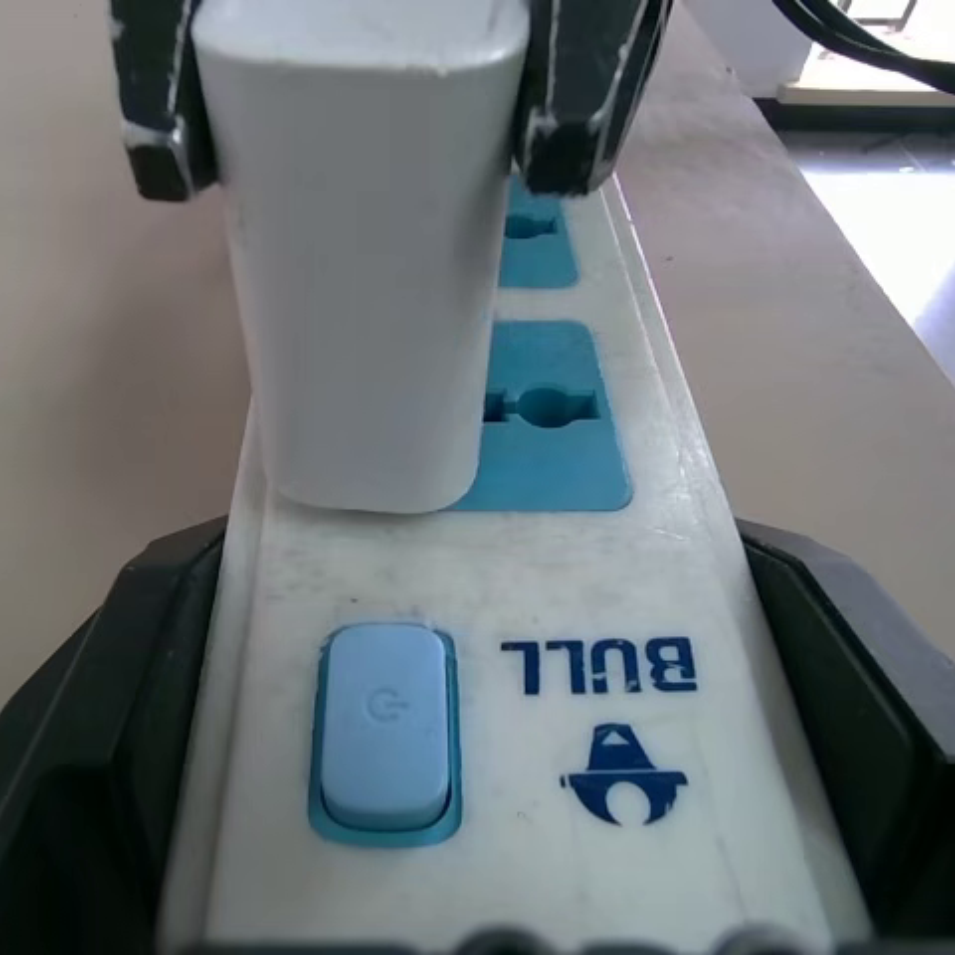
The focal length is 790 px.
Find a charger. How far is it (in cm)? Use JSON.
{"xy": [361, 261], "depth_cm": 6.7}
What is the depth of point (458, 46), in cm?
5.8
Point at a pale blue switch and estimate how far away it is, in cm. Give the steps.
Pixel: (386, 725)
Edge pixels: (384, 623), (384, 830)
Size in the image = 830 − 623 = 207 px
Actual size ≈ 1.9 cm
Depth = focal length × actual size ÷ size in the image = 790 × 1.9 ÷ 207 = 7.3 cm
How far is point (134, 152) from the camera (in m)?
0.062
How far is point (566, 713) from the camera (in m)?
0.077
